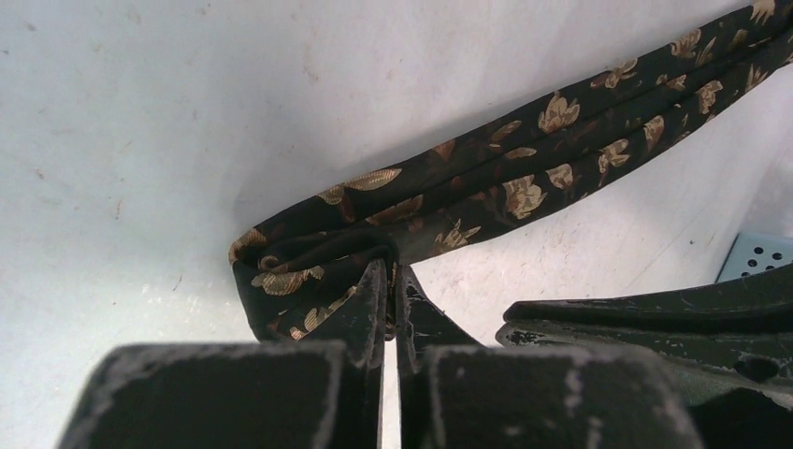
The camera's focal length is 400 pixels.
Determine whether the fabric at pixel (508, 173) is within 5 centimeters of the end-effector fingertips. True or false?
false
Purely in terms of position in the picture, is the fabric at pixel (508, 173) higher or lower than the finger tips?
higher
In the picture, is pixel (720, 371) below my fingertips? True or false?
true
